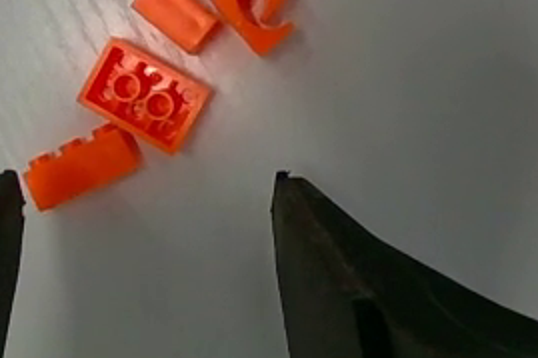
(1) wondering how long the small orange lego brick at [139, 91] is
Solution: about 0.9 in
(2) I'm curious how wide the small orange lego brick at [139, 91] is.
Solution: about 0.7 in
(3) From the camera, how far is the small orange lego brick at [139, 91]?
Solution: about 6.5 in
